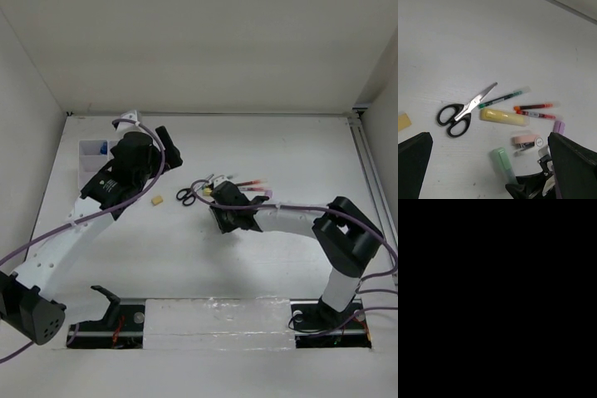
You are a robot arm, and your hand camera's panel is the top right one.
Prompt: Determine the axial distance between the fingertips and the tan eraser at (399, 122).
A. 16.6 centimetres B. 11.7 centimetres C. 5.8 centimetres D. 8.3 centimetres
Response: B. 11.7 centimetres

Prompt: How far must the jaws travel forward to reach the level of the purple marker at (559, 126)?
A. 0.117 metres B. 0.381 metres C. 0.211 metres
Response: C. 0.211 metres

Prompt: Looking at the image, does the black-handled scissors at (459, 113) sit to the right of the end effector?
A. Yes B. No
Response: B. No

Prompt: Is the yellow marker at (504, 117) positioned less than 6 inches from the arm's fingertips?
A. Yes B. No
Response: B. No

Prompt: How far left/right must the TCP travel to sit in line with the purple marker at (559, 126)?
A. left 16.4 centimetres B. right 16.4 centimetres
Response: B. right 16.4 centimetres

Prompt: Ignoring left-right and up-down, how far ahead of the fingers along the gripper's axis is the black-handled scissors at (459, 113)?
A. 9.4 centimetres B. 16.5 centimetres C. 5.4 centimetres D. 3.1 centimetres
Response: B. 16.5 centimetres

